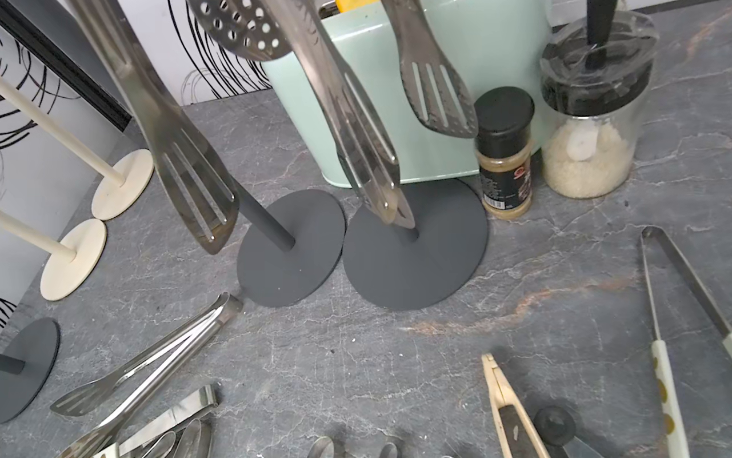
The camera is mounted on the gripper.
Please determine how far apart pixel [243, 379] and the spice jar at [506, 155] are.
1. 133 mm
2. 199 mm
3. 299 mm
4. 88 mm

3.

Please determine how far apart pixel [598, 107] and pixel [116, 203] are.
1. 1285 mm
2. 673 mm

2.

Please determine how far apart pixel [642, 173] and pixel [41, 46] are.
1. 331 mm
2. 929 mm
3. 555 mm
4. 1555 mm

2.

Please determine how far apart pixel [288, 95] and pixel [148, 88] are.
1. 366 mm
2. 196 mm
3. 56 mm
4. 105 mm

2.

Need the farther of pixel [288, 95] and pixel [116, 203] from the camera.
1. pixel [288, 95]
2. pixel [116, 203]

2.

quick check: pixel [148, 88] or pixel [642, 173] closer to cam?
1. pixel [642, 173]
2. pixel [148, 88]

2.

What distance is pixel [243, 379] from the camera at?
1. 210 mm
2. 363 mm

2.

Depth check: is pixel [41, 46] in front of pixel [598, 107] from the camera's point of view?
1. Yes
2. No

2.

